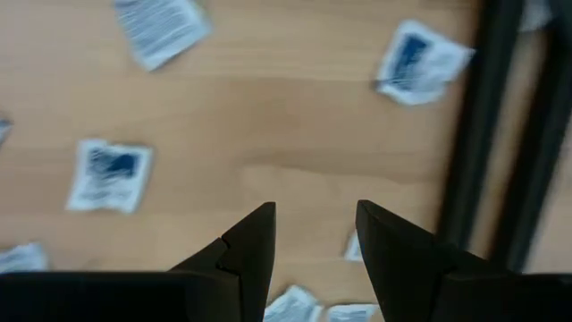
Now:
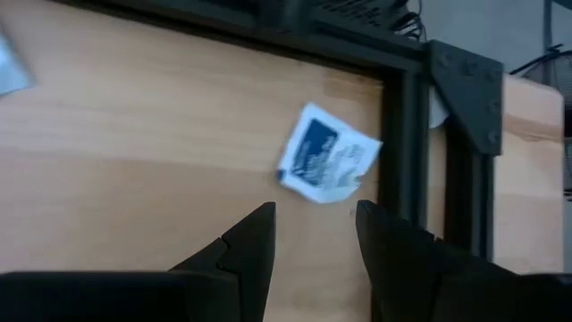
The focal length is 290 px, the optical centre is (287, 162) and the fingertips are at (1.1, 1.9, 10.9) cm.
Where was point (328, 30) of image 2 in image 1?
out of view
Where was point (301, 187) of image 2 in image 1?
[393, 93]
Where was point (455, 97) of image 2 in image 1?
out of view
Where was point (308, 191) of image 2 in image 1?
[399, 95]
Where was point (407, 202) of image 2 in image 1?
[486, 101]
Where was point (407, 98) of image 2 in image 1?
[506, 4]
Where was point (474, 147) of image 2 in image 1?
[571, 46]
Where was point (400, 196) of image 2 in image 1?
[482, 97]
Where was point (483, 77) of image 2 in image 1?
out of view
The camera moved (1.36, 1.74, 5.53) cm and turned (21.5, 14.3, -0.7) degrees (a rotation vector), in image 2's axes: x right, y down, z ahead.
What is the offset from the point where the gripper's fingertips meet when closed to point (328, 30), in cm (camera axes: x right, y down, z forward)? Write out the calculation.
In image 1: out of view, so can't triangulate
Depth by eye ≈ 14.7 cm
Right of the camera = (x − centre x) × depth ÷ focal length = (328 − 287) × 14.7 ÷ 290 = 2.1 cm
Down from the camera = (y − centre y) × depth ÷ focal length = (30 − 162) × 14.7 ÷ 290 = -6.7 cm
From the fingertips = (right, down, depth) − fingertips = (2.1, -6.7, 14.7) − (1.1, 1.9, 10.9) = (1.0, -8.6, 3.8) cm
Would the fingertips close on that exact spot? no
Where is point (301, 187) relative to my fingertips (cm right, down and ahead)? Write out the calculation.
In image 1: (393, 93)
Lens distortion: small
Corrected for the turn = (393, 93) rotated by (-21.5, -14.3, 0.7) degrees = (315, 205)
Shift in y = 205 − 187 = 18 px
Pixels from centre = 205 − 162 = 43 px
Depth = (focal length × move down − pixels from centre × move ahead) ÷ shift = (290 × 1.74 − 43 × 5.53) ÷ 18 = (504.6 − 237.79) ÷ 18 = 266.81 ÷ 18 = 14.8 cm
Right of the camera = (x − centre x) × depth ÷ focal length = (301 − 287) × 14.8 ÷ 290 = 0.7 cm
Down from the camera = (y − centre y) × depth ÷ focal length = (187 − 162) × 14.8 ÷ 290 = 1.3 cm
From the fingertips = (right, down, depth) − fingertips = (0.7, 1.3, 14.8) − (1.1, 1.9, 10.9) = (-0.4, -0.6, 3.9) cm
Would the fingertips close on that exact spot? no
